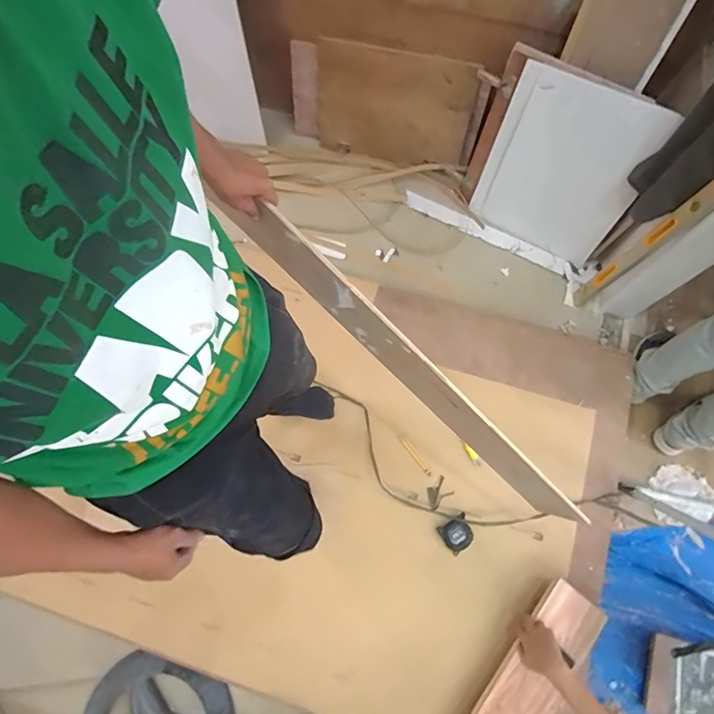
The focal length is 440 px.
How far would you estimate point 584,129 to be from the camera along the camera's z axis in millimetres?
1225

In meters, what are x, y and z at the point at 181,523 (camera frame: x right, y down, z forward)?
(-0.233, 0.220, 0.584)

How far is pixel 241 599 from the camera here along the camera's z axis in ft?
4.100

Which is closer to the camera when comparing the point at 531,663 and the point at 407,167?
the point at 531,663

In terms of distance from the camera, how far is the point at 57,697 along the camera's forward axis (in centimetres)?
132.6

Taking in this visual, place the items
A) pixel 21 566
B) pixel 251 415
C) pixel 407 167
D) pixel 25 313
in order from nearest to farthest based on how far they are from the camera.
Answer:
pixel 25 313 < pixel 21 566 < pixel 251 415 < pixel 407 167

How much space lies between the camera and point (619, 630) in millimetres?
1260

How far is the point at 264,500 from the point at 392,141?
142.2 centimetres

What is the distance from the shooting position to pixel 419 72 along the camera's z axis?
1426 millimetres

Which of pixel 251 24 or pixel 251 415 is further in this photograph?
pixel 251 24

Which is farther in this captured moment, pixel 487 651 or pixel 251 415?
pixel 487 651

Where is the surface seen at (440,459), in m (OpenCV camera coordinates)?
(0.250, 0.306, 1.317)

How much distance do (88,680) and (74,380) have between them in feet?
5.247

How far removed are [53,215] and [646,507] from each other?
61.76 inches

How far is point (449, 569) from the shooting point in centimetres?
123.5

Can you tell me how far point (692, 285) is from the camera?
1.547 m

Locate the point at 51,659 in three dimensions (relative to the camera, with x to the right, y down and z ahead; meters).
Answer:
(-0.946, 0.938, 1.367)

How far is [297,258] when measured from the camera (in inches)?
30.24

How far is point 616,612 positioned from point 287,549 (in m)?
1.090

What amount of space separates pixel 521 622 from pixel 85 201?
130.9 centimetres

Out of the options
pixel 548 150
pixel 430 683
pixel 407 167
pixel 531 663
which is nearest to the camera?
pixel 531 663

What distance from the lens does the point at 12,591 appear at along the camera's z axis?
123.8cm

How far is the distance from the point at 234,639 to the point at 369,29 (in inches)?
70.79
